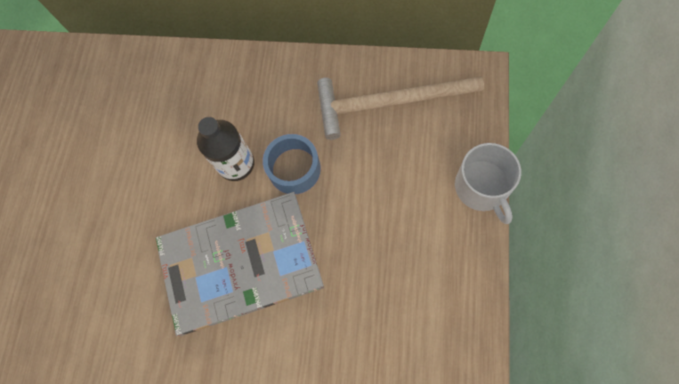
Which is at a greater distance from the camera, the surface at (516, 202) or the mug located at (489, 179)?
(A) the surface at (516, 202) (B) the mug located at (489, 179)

A

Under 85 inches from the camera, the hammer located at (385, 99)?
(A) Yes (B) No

A

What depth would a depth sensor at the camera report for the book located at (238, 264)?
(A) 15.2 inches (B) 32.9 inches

B

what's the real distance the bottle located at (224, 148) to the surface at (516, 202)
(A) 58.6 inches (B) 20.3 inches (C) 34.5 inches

C

